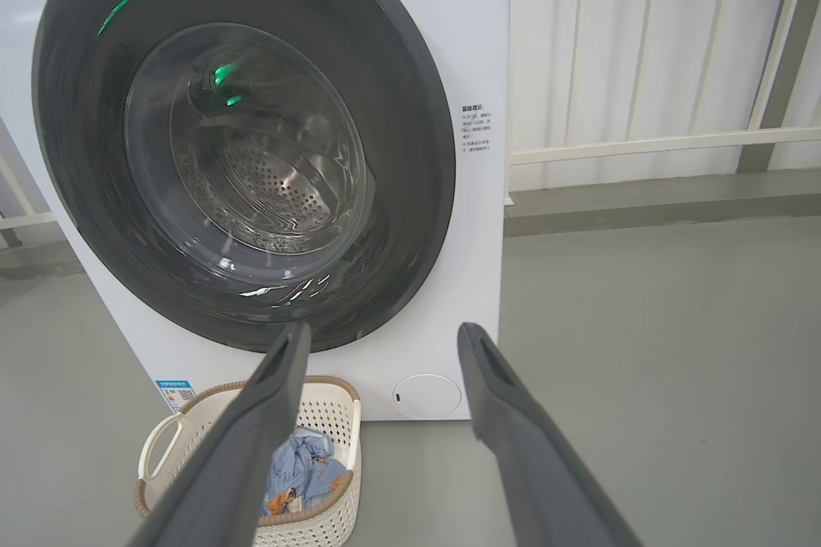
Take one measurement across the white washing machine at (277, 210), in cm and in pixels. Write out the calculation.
True span ≈ 56.8 cm
Opposite edges: (52, 210), (502, 210)
Span in the image = 502 − 52 = 450 px
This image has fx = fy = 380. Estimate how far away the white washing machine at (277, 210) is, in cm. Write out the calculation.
Depth = focal length × true span ÷ span in the image = 380 × 56.8 ÷ 450 = 48.0 cm
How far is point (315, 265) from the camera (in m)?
0.499
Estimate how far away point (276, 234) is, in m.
0.510
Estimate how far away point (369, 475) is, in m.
0.559
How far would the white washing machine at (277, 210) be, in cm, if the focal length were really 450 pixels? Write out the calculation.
Depth = focal length × true span ÷ span in the image = 450 × 56.8 ÷ 450 = 56.8 cm
